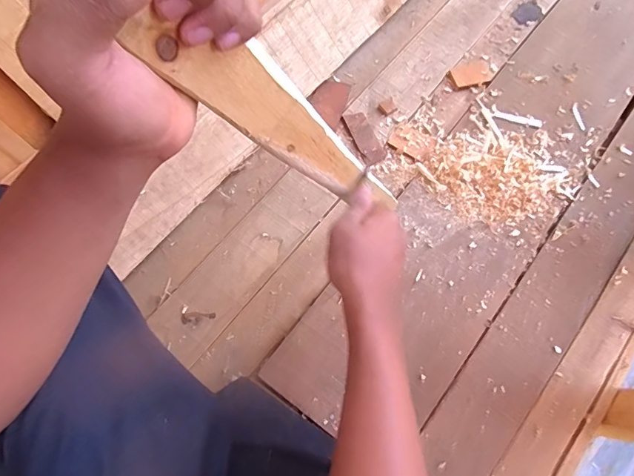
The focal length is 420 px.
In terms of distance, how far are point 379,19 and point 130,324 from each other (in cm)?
60.1

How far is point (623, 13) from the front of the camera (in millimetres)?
710

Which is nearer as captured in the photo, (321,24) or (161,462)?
(161,462)

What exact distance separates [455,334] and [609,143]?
0.39 meters

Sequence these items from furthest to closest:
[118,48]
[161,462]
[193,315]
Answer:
[193,315]
[161,462]
[118,48]

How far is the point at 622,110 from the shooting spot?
642 mm

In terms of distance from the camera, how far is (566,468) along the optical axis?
0.48 m

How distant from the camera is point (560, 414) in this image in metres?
0.50

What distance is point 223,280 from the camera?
566 mm

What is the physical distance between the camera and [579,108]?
0.64m

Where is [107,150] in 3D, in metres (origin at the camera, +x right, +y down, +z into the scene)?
(-0.099, -0.042, 0.203)

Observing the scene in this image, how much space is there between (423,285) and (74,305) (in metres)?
0.41

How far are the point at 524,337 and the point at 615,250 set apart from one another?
0.18 m

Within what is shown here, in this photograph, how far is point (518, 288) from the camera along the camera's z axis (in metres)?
0.55

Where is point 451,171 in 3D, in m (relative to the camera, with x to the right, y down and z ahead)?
(0.194, -0.096, 0.596)

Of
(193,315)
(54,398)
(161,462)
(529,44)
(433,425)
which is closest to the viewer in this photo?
(54,398)

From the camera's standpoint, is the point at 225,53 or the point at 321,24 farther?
the point at 321,24

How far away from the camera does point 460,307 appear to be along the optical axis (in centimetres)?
54.1

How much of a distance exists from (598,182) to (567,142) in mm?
76

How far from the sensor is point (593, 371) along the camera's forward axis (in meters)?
0.51

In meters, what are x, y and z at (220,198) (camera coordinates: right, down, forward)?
(-0.137, -0.057, 0.606)

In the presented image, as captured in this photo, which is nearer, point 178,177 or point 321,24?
point 178,177

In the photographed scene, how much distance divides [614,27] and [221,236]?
2.455ft
